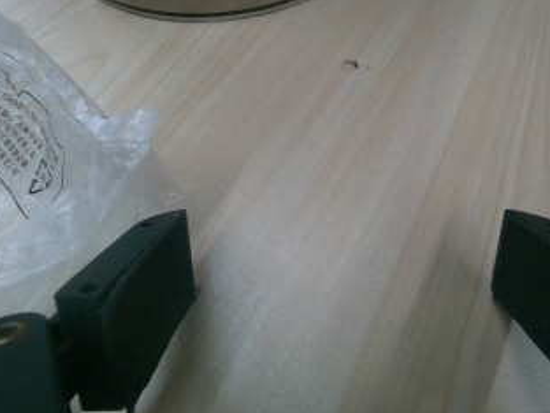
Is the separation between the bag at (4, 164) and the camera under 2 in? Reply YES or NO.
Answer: NO.
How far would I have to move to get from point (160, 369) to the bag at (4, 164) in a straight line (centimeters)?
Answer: It's about 8.3 cm.
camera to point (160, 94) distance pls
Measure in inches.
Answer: Approximately 5.6 in.
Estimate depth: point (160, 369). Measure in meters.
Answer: The depth is 0.096 m.
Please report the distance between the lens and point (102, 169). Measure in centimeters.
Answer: I'd estimate 12.0 cm.
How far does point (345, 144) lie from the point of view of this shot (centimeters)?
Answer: Approximately 12.6 cm.
